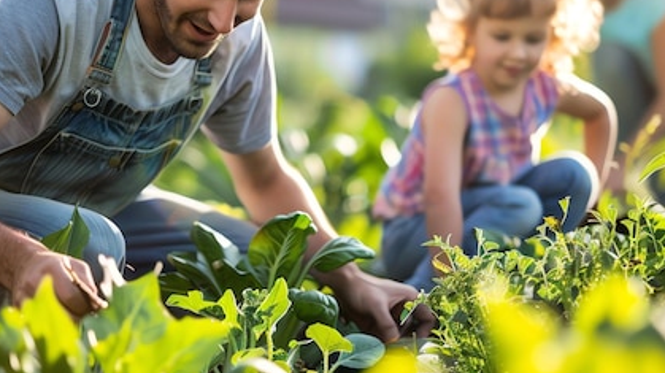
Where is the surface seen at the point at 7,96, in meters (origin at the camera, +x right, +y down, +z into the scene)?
(-0.61, -0.17, 2.14)

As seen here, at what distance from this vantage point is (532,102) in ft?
12.2

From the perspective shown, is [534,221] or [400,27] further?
[400,27]

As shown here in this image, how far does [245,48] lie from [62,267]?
1.19 metres

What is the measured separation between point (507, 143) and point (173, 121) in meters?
1.37

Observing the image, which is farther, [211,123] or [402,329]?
[211,123]

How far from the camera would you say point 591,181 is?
3.41 meters

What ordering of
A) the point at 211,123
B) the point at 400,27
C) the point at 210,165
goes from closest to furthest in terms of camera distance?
the point at 211,123, the point at 210,165, the point at 400,27

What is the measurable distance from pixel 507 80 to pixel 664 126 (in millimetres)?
1468

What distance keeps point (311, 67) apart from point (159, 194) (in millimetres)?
22652

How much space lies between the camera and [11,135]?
2494 mm

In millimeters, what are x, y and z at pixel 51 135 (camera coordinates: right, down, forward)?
(-615, -111, 2500)

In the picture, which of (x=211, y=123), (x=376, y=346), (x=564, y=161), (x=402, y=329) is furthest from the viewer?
(x=564, y=161)

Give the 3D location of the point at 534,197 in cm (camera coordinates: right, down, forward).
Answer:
(60, 3, 342)

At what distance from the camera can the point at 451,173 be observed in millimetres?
3343

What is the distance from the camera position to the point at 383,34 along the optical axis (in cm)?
3337

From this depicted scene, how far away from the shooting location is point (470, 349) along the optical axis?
5.94 feet

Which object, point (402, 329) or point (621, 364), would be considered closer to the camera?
point (621, 364)

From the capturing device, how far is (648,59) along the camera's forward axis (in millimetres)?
4652

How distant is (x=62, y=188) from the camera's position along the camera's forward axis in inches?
105

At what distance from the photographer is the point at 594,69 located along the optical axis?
5.23 m

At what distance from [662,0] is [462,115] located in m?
1.32

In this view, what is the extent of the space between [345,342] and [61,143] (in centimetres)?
100
